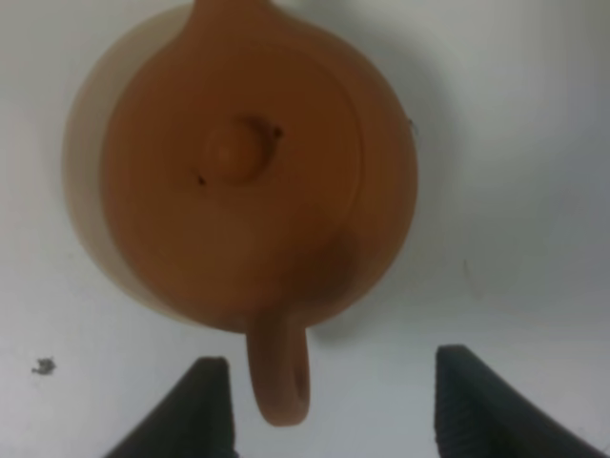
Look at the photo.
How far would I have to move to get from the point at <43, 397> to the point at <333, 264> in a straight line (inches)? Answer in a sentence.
As the crow flies, the point at <43, 397> to the point at <333, 264> is 4.9 inches.
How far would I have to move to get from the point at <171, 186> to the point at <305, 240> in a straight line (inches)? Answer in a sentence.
As the crow flies, the point at <171, 186> to the point at <305, 240> is 1.4 inches.
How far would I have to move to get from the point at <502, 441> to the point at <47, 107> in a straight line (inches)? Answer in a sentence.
As the crow flies, the point at <502, 441> to the point at <47, 107> is 7.3 inches.
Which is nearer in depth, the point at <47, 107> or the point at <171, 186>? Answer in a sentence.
For the point at <47, 107> versus the point at <171, 186>, closer to the camera is the point at <171, 186>.
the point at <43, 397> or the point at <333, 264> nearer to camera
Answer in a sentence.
Of the point at <43, 397> and the point at <333, 264>, the shallower in depth is the point at <333, 264>.
